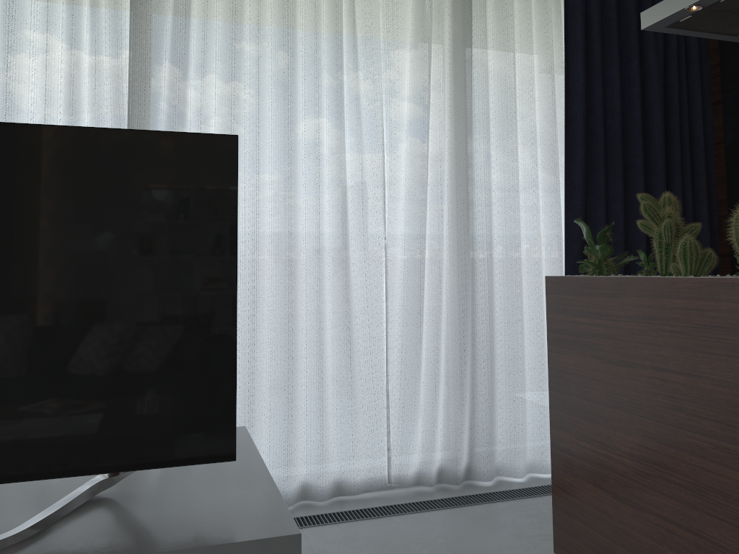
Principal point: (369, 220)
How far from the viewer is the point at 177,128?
2600 millimetres

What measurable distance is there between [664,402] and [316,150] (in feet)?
5.59

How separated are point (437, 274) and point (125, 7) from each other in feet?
5.84

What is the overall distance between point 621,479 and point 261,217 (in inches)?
65.8

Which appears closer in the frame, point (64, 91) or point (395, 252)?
point (64, 91)

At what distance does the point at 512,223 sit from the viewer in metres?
3.07

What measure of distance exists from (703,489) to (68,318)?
1568mm

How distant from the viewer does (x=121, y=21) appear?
264cm

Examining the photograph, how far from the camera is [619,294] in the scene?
193 centimetres

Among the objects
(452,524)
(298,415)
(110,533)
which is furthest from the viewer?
(298,415)

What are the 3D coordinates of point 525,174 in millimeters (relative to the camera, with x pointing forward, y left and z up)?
(3182, -776, 229)

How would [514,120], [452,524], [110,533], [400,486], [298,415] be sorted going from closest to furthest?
[110,533], [452,524], [298,415], [400,486], [514,120]

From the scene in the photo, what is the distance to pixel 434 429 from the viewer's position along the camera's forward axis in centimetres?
288

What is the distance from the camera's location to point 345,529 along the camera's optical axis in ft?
8.03

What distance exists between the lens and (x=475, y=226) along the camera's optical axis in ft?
10.1

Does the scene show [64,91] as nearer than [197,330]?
No

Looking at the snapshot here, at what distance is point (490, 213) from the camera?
3064 mm

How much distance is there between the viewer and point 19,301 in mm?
1253

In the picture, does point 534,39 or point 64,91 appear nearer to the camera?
point 64,91

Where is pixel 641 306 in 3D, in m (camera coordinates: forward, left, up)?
(1.84, -0.78, -0.25)

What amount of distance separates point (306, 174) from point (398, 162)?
16.9 inches

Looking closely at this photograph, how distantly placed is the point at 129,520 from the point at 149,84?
1854 mm

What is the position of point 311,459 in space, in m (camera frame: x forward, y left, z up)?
(2.74, 0.25, -1.03)
